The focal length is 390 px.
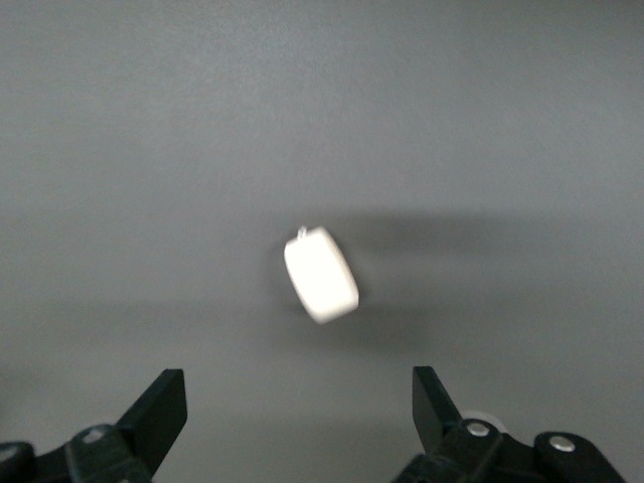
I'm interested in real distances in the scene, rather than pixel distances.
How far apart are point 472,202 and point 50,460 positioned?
0.907ft

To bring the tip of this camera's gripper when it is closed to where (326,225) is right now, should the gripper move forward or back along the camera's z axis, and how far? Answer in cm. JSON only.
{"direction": "forward", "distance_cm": 13.1}

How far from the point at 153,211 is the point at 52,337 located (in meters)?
0.14

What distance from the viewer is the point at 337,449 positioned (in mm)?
339

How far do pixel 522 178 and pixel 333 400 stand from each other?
0.23 meters

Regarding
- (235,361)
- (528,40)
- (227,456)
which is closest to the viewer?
(528,40)

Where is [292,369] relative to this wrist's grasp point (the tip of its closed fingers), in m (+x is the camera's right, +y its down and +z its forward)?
(-0.017, 0.040, 0.158)

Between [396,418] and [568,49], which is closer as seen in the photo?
[568,49]

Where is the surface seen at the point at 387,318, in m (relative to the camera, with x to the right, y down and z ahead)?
(0.050, 0.058, 0.312)

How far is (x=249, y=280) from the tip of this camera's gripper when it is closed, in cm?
15.3

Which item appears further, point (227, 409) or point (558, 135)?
point (227, 409)

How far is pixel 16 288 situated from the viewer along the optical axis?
30.7cm

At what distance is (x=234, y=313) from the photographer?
0.31 metres

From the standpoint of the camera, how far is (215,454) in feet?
1.12

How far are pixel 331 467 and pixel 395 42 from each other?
34.7cm

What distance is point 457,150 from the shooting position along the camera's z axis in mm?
282

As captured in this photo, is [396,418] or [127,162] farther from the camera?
[396,418]

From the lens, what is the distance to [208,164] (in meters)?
0.28

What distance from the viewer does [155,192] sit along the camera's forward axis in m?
0.29

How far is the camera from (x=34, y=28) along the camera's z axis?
264 millimetres

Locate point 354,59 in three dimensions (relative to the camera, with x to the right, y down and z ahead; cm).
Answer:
(2.0, -12.8, 26.8)

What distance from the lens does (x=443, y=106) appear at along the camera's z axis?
0.28 meters

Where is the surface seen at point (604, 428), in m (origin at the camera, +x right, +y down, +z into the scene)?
(0.241, 0.157, 0.334)

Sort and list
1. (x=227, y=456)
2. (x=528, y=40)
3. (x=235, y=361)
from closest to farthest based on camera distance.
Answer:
(x=528, y=40), (x=235, y=361), (x=227, y=456)

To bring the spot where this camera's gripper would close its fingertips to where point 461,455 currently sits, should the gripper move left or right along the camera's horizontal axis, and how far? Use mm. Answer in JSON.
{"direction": "right", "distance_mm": 44}

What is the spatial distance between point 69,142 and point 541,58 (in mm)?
340

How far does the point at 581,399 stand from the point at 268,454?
0.895 ft
